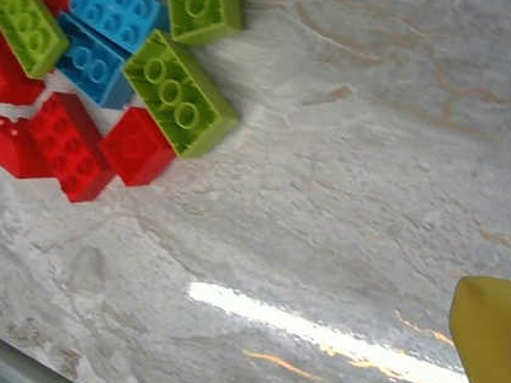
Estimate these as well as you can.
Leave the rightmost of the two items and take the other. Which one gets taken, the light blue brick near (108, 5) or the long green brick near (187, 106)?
the light blue brick
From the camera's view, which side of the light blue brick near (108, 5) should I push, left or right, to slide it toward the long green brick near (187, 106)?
left
